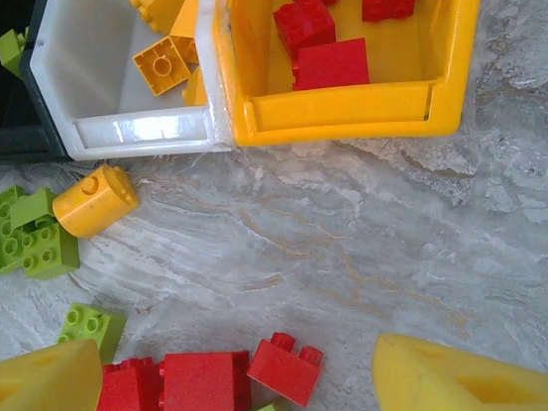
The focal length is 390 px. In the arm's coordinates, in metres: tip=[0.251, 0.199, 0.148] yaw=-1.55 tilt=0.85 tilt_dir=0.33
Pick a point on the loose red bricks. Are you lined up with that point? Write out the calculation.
Loose red bricks: at (196, 381)
Going straight down, the gripper lands at: (310, 353)
Offset right in the picture ≈ -0.057 m
Offset up in the picture ≈ -0.013 m
Picture right, in the arm's axes = (cos(yaw), sin(yaw)) = (cos(-1.55), sin(-1.55)) = (0.021, -1.000)
Picture up, in the arm's axes = (-sin(yaw), cos(yaw)) = (1.000, 0.021)
Move = offset right × picture right + offset up × picture up = -0.057 × (0.021, -1.000) + (-0.013) × (1.000, 0.021) = (-0.014, 0.057) m
Goal = tip + move = (0.251, 0.199) + (-0.014, 0.057) = (0.237, 0.256) m
Distance to move = √((-0.014)² + 0.057²) = 0.059 m
Lined up (within 0.02 m)? 0.059 ≥ 0.02, so no
